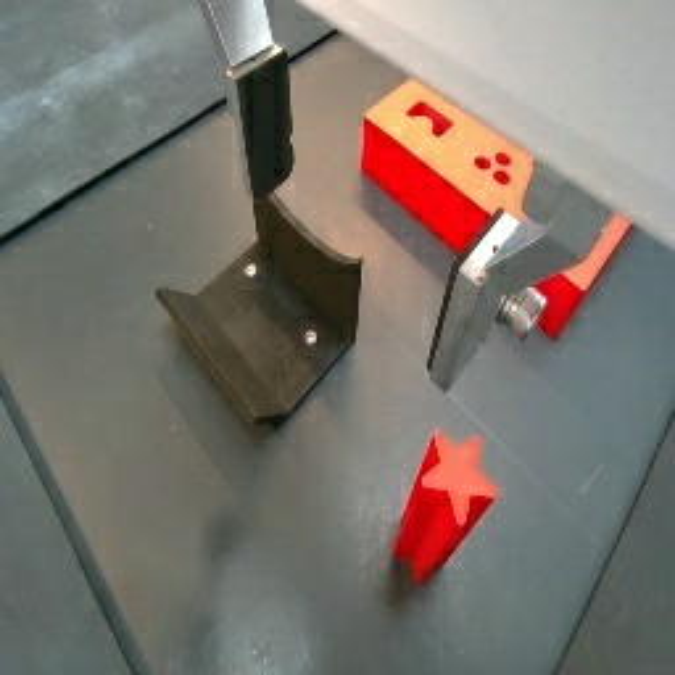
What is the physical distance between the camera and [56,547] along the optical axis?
0.842 feet

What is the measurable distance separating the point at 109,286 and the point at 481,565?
34.9 centimetres

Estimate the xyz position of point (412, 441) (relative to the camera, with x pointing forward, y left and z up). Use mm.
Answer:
(307, -62, -59)

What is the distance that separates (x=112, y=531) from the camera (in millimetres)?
277

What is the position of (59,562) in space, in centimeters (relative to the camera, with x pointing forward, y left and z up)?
(25.1, 16.7, -10.4)

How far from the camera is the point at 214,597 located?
0.261 meters

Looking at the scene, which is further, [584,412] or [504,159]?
[504,159]

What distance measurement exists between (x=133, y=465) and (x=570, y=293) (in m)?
0.344

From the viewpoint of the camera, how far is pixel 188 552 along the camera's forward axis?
0.892ft

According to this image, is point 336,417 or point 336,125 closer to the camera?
point 336,417

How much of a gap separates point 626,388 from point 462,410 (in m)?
0.136

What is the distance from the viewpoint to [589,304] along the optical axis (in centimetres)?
36.5

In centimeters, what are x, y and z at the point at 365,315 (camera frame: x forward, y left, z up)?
(35.8, -3.1, 1.4)

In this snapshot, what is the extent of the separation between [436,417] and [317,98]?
1.095ft

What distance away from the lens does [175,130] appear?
1.522 ft

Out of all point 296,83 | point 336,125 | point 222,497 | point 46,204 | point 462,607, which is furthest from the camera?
point 296,83

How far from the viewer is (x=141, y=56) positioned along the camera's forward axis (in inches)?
17.46

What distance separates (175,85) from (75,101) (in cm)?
10.2

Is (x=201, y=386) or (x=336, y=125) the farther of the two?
(x=336, y=125)

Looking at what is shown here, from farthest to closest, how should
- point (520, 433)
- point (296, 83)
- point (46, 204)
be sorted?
1. point (296, 83)
2. point (46, 204)
3. point (520, 433)

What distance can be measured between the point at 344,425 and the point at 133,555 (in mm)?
158

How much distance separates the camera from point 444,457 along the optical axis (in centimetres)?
19.5

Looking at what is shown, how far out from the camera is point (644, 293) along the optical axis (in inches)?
14.59
